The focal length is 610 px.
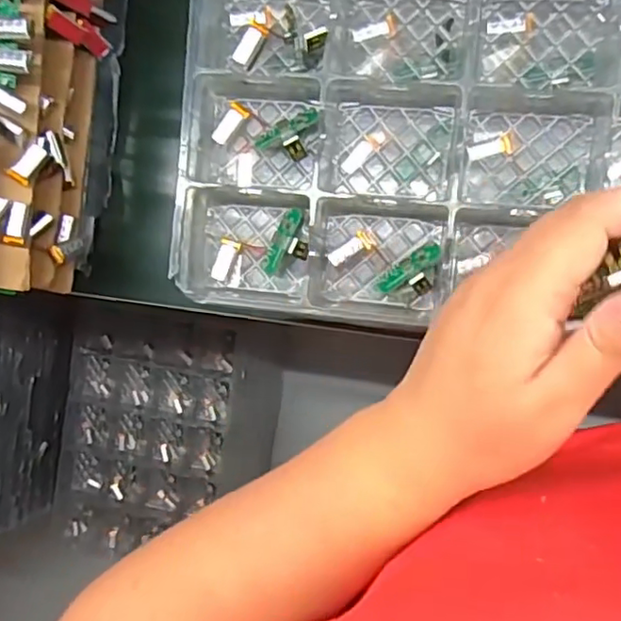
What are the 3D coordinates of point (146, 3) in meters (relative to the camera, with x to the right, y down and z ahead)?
(-0.149, -0.280, 0.572)

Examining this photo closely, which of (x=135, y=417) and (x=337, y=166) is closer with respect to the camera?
(x=337, y=166)

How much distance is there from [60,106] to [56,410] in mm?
821

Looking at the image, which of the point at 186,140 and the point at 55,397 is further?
the point at 55,397

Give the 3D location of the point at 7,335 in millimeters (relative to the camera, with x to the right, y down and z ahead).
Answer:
(-507, 43, 1040)

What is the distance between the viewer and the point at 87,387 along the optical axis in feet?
3.697

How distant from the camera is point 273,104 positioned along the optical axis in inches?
17.14

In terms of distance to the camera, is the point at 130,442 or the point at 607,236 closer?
the point at 607,236

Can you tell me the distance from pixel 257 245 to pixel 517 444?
0.900ft

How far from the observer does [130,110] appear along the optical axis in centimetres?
57.8

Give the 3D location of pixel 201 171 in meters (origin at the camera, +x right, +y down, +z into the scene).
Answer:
(-0.078, -0.099, 0.441)

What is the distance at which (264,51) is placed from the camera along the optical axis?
43.6cm

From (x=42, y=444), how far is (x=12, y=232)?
81.6 cm

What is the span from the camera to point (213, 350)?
1.066m

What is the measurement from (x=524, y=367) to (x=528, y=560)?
0.061 m

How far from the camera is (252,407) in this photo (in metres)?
1.079

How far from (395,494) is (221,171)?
0.959 feet

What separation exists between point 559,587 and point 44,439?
3.779 feet

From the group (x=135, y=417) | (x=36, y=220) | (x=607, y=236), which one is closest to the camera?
(x=607, y=236)

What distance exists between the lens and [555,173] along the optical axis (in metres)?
0.399

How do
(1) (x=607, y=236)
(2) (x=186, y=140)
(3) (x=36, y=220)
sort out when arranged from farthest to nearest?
(3) (x=36, y=220), (2) (x=186, y=140), (1) (x=607, y=236)

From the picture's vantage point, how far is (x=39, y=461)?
3.762 feet

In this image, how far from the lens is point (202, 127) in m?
0.433
